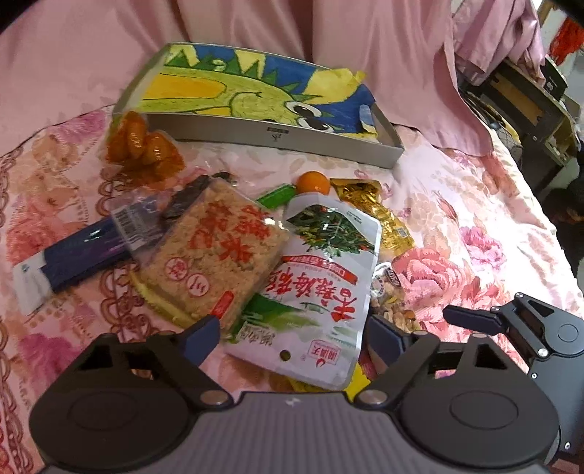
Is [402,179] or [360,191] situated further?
[402,179]

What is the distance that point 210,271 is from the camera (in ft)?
0.596

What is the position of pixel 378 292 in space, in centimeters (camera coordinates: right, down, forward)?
(6.8, 3.1, 20.9)

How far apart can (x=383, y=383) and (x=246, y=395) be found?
0.036m

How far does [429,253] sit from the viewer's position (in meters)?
0.291

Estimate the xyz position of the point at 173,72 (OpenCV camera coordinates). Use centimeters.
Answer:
(-19.2, -29.0, 33.1)

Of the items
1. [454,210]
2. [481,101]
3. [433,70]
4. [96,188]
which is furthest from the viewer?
[481,101]

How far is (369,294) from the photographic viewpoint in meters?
0.206

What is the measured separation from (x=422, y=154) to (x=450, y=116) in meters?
0.197

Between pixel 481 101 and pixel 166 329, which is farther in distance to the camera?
pixel 481 101

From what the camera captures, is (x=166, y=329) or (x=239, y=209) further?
(x=239, y=209)

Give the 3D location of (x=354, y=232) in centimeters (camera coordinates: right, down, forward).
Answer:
(5.3, -1.9, 23.0)

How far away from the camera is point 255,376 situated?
0.174 metres

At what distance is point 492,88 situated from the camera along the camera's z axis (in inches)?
25.27

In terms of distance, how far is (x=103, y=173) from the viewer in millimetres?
214

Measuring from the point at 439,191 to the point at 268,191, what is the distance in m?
0.271

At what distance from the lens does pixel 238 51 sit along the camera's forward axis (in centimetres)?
37.4

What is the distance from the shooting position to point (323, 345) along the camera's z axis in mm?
173

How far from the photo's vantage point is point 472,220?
14.04 inches

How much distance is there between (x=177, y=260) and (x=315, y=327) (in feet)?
0.344

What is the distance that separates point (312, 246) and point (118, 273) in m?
0.153

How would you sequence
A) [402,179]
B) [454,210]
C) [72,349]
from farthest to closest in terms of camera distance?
[454,210] → [402,179] → [72,349]

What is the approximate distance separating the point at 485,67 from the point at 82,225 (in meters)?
0.995
